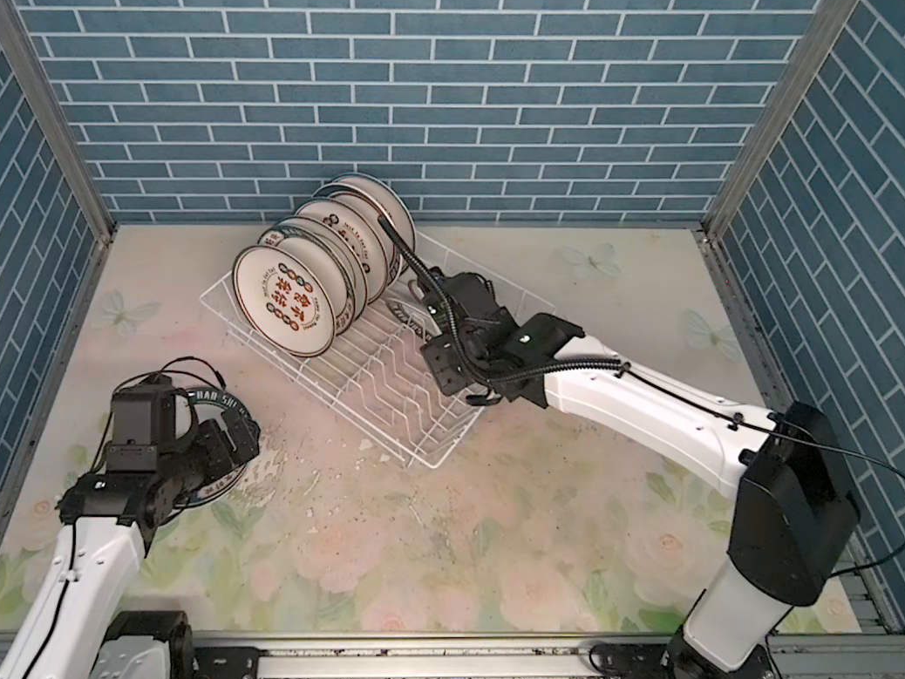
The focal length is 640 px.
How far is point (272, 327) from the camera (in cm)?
103.7
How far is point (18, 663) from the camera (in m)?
0.446
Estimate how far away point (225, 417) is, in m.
0.770
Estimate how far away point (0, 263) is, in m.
0.944
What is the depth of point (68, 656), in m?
0.456
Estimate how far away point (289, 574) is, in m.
0.834
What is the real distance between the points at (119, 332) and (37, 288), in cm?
14.3
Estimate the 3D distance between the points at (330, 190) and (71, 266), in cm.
51.0
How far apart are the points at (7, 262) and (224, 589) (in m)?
0.571
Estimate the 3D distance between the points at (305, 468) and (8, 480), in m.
0.449
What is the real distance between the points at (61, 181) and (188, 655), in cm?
81.7
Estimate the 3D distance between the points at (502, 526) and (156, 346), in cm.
61.5
